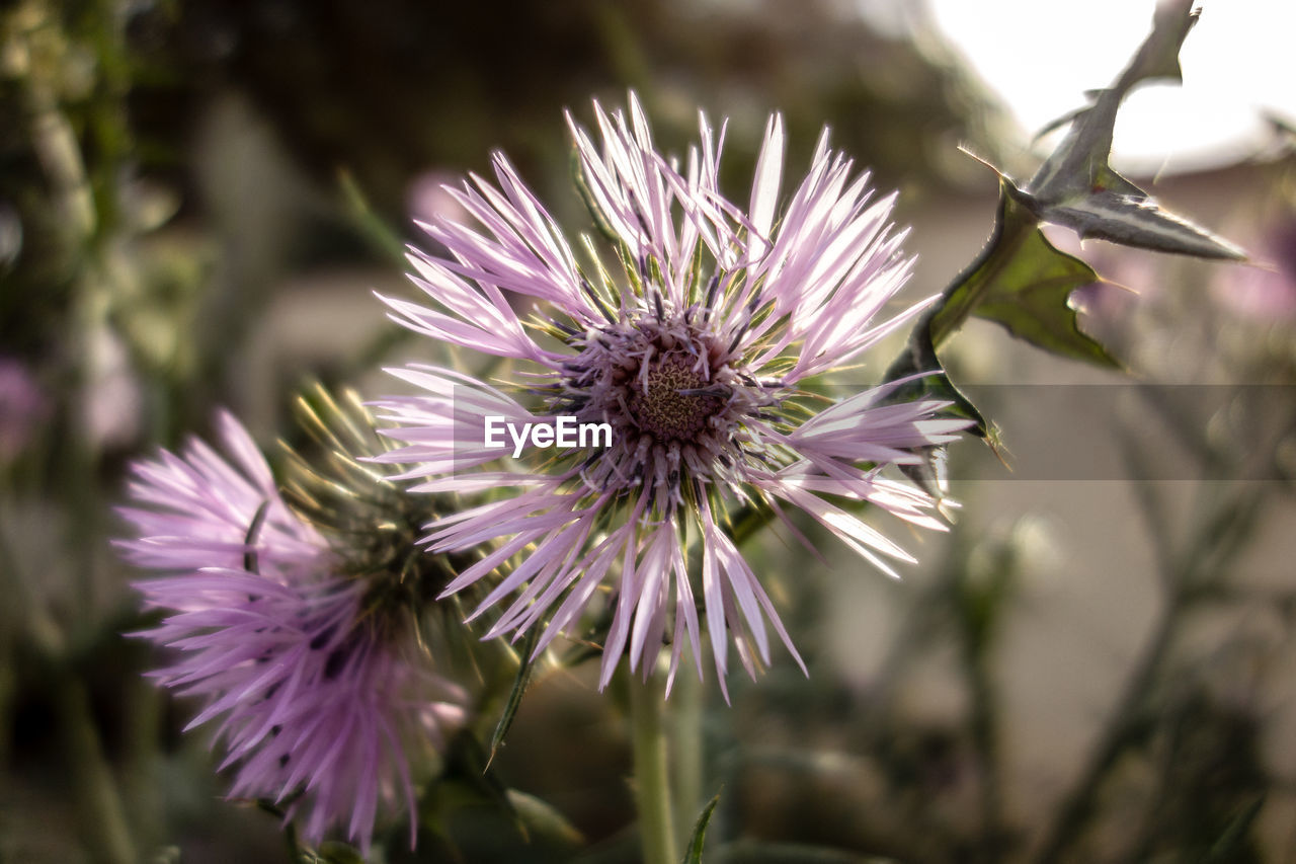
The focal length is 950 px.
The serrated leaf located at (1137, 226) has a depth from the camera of 64 millimetres.
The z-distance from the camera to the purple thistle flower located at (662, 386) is 82 millimetres.
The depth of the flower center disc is 81 millimetres.
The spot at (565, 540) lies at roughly 74 millimetres from the camera.
